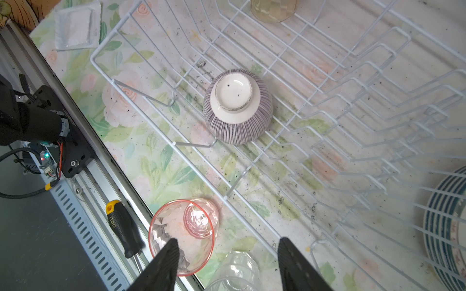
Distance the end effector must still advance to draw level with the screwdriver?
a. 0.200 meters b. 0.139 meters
b. 0.139 meters
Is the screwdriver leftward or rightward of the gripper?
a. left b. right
a. left
